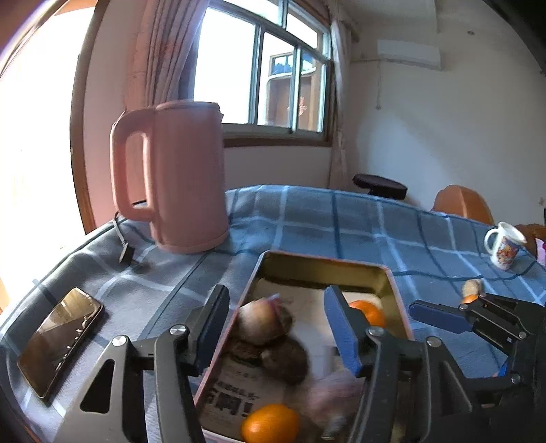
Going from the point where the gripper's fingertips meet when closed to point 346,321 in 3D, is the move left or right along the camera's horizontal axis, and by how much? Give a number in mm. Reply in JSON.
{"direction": "right", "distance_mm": 32}

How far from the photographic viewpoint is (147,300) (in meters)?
0.20

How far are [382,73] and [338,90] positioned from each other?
711mm

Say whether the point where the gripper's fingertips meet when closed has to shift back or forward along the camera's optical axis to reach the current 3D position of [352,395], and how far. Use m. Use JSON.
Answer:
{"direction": "back", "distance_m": 0.039}

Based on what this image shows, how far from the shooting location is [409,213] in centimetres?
40.3

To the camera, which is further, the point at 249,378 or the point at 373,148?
the point at 373,148

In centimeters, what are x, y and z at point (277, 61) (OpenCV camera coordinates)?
(1.9, -145.2, 130.9)

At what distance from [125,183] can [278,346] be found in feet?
0.90

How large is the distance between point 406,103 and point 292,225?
8.363 ft

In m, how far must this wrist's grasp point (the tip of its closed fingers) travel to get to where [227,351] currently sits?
0.07

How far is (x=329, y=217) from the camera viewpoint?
0.40 metres

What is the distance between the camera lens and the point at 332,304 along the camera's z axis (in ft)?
0.35

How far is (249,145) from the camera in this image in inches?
51.47

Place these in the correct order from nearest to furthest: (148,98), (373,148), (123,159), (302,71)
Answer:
(123,159) → (148,98) → (302,71) → (373,148)

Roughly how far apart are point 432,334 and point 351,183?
8.430ft

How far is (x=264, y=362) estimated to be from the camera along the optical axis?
0.13 metres

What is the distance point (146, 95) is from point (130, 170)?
0.33 m

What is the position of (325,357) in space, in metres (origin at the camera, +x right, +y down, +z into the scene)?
(0.046, 0.112, 0.165)

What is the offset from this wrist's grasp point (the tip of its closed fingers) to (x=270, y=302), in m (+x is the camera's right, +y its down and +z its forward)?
(-0.003, 0.015, 0.020)

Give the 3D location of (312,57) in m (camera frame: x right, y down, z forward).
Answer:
(0.394, -1.852, 1.579)

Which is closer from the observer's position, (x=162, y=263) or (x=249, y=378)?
(x=249, y=378)

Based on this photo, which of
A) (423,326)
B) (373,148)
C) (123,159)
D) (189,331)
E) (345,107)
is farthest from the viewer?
(373,148)

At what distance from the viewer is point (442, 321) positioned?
11.0 centimetres

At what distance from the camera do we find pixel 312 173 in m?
2.12

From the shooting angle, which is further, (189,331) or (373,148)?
(373,148)

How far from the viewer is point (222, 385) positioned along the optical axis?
127 mm

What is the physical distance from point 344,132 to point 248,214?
2.37 meters
